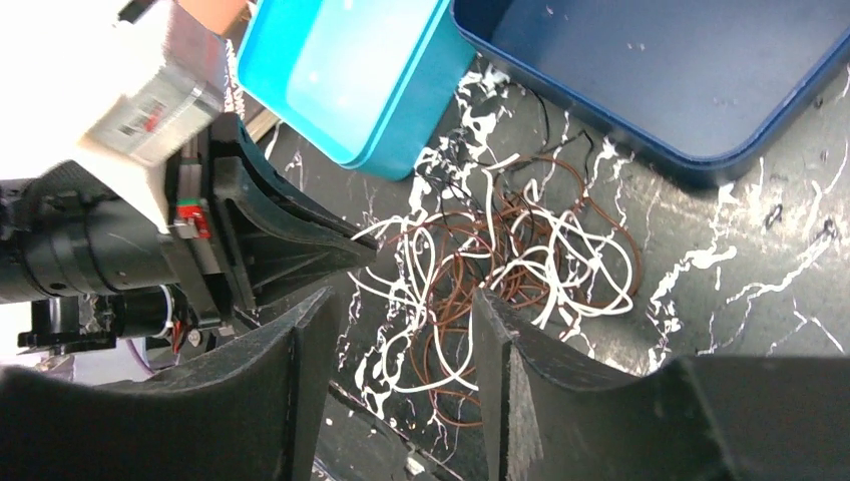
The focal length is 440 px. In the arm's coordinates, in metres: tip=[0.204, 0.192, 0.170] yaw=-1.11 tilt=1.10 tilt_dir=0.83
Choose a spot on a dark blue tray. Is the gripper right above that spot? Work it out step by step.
Dark blue tray: pixel (689, 75)
Going straight down, the gripper lands at: (551, 293)
Offset right in the image ~ 0.084 m
Offset up in the image ~ 0.119 m
Image right, in the arm's axes = (cos(yaw), sin(yaw)) = (cos(-1.11), sin(-1.11)) = (0.445, -0.896)
Image up, in the arm's axes = (-sin(yaw), cos(yaw)) = (0.896, 0.445)
Move = offset right * image right + offset up * image up = 0.084 * (0.445, -0.896) + 0.119 * (0.896, 0.445) = (0.144, -0.022) m
Target = tip + move = (0.204, 0.192) + (0.144, -0.022) = (0.348, 0.170) m
Length of the move = sqrt(0.144**2 + (-0.022)**2) = 0.146 m
Lined up (within 0.02 m)? 0.146 >= 0.02, so no
